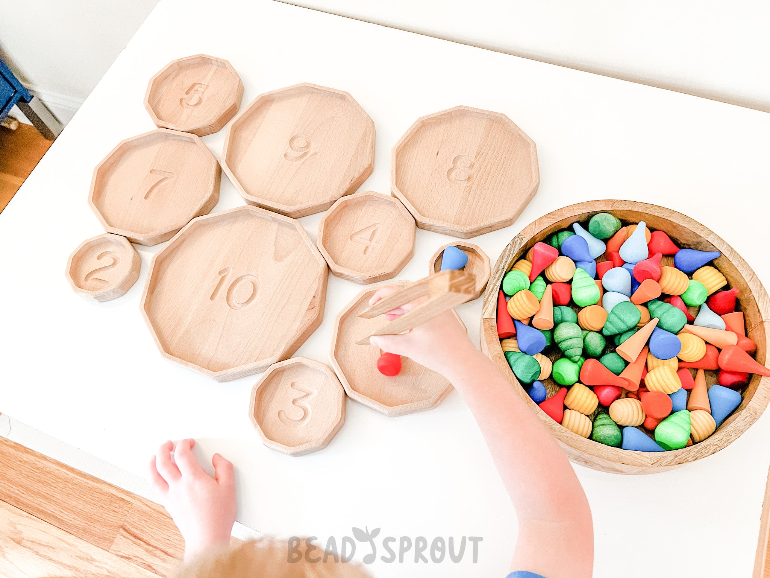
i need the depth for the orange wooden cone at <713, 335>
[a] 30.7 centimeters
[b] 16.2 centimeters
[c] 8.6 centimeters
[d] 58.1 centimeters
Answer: d
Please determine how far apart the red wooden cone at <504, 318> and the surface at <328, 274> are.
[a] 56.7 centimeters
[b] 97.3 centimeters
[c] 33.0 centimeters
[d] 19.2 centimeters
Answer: d
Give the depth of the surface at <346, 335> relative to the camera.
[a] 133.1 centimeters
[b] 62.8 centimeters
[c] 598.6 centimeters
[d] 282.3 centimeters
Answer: b
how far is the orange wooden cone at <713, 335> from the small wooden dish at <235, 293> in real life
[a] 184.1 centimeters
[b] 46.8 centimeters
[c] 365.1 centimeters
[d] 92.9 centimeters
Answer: b
